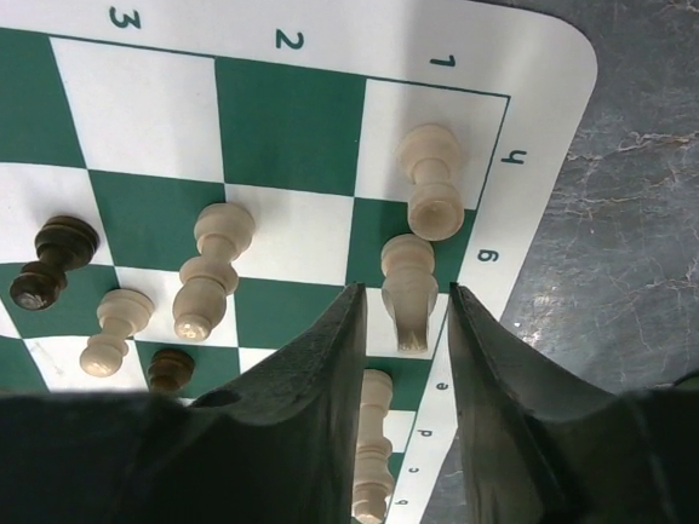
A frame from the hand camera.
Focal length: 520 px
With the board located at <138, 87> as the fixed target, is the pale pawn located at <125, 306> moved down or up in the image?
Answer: up
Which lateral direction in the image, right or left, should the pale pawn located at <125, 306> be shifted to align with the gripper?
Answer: right
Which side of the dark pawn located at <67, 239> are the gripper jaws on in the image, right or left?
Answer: right
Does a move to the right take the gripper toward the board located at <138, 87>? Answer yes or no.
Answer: No.
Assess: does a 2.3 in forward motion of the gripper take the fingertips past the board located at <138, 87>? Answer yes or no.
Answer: Yes.
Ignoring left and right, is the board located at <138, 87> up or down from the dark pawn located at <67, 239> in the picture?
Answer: up
